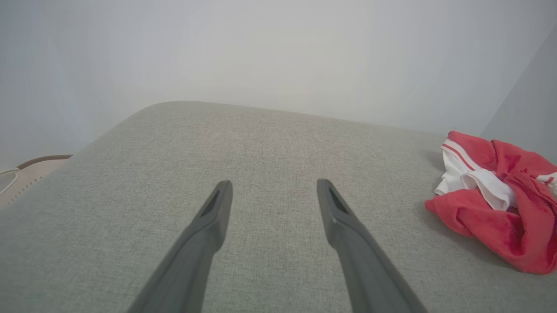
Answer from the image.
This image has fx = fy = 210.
Operator: What's the camera depth reading for the garment near (500, 204) in centimeters? Number only.
Robot: 23.5
Operator: What's the camera depth reading for pixel (411, 82) in centimeters? Number only.
Robot: 61.8
Operator: What's the camera depth reading for pixel (65, 201) in centimeters? Number only.
Robot: 23.3
